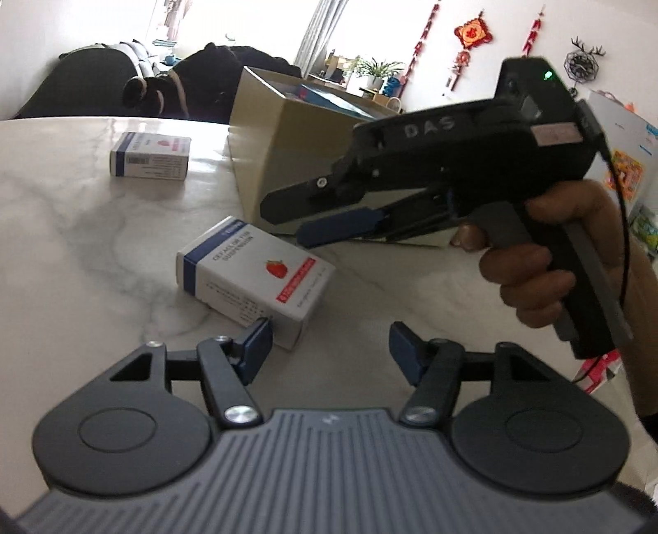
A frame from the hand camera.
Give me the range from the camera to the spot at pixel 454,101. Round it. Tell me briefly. 100 inches.
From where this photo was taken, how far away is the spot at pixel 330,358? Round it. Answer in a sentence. It's roughly 7 inches from the lens.
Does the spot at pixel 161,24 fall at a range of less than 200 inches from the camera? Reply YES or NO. YES.
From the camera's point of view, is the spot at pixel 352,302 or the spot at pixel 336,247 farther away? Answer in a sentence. The farther one is the spot at pixel 336,247.
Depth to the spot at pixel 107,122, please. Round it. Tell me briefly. Somewhere near 14 inches.
